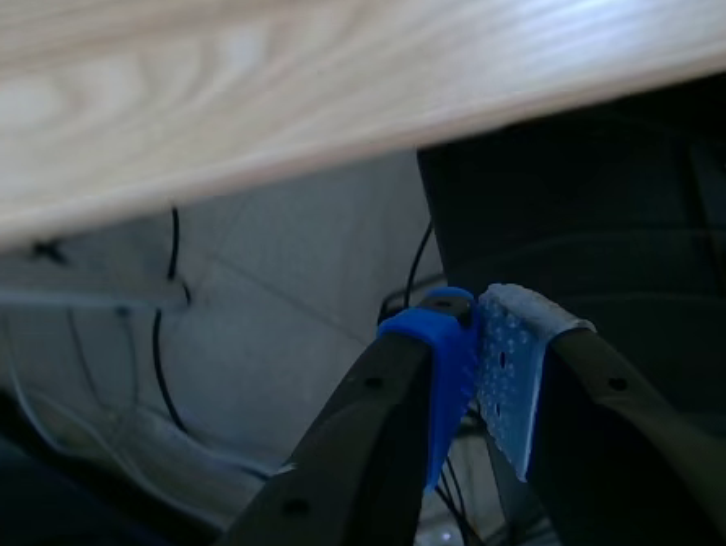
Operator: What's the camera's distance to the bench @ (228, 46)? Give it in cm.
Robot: 16.6 cm
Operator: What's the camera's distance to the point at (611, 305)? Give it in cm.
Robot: 38.2 cm
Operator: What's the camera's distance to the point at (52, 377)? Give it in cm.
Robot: 98.7 cm
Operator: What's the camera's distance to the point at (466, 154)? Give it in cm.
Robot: 39.8 cm
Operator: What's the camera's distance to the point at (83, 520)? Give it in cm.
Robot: 84.9 cm
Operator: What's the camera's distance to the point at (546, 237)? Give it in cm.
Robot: 38.9 cm
